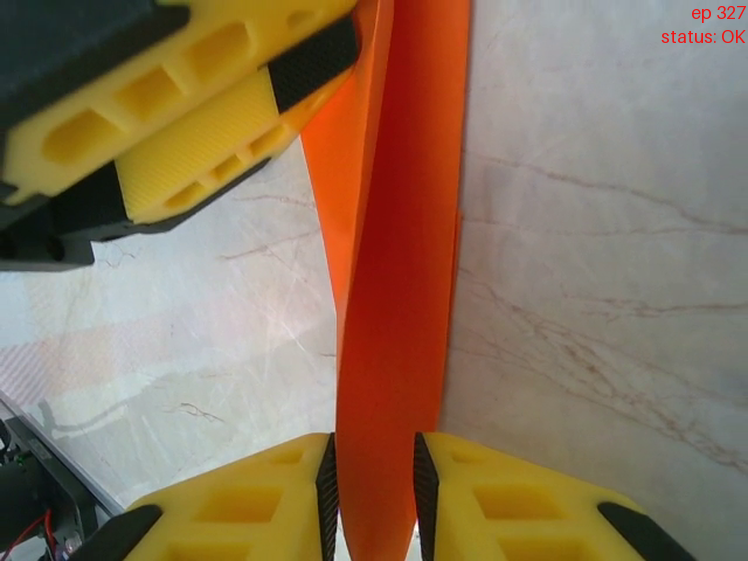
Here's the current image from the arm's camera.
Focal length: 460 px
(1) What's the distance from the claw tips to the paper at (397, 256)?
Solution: 4.2 cm
